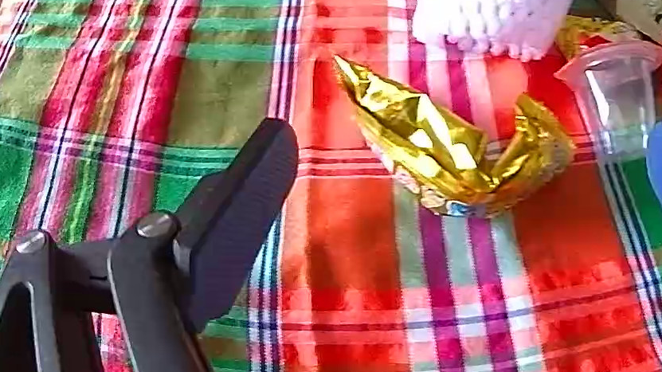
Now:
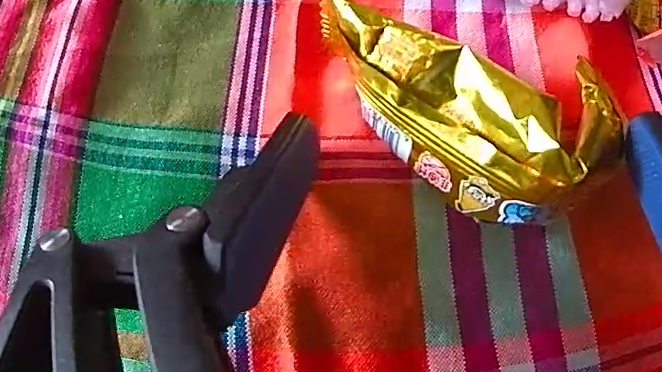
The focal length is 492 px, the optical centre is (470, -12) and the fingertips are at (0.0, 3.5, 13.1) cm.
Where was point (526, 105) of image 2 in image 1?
[460, 136]
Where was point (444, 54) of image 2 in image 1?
[410, 100]
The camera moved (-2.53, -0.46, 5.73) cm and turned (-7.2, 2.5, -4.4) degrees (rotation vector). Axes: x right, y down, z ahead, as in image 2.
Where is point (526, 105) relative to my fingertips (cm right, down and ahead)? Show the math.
Match in image 1: (460, 136)
Lens distortion: small
With the camera's turn undone = (460, 136) rotated by (7.2, -2.5, 4.4) degrees = (430, 69)
Shift in x = 430 - 526 = -96 px
Pixels from centre = 430 - 470 = -40 px
Depth = (focal length × move right - pixels from centre × move ahead) / shift = (492 × (-2.53) - (-40) × 5.73) / (-96) = (-1244.76 - (-229.2)) / (-96) = -1015.56 / (-96) = 10.6 cm
Right of the camera = (x - centre x) × depth / focal length = (526 - 470) × 10.6 / 492 = 1.2 cm
Down from the camera = (y - centre y) × depth / focal length = (105 - (-12)) × 10.6 / 492 = 2.5 cm
From the fingertips = (right, down, depth) - fingertips = (1.2, 2.5, 10.6) - (0.0, 3.5, 13.1) = (1.2, -1.0, -2.5) cm
Would closing now pinch that exact spot? maybe
